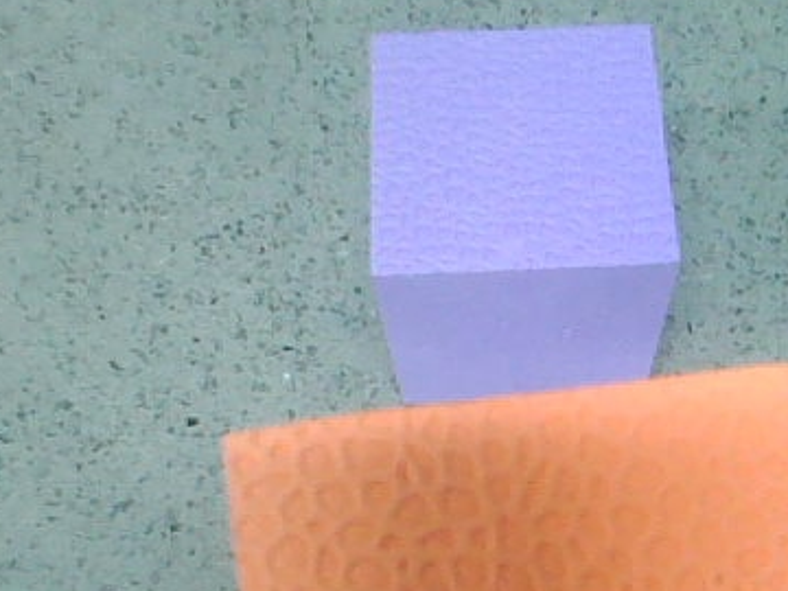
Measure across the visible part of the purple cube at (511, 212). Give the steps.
Real size ~ 5.9 cm
Endpoints: (372, 219), (672, 205)
Size in pixels = sqrt((672 - 372)**2 + (219 - 205)**2) = 300 px
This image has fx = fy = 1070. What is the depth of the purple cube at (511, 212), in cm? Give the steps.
Depth = focal length * real size / size in pixels = 1070 * 5.9 / 300 = 21.0 cm
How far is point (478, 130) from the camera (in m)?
0.219
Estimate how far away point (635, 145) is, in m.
0.218
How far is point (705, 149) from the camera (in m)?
0.291
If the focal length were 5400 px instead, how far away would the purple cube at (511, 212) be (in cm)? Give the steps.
Depth = focal length * real size / size in pixels = 5400 * 5.9 / 300 = 106.2 cm
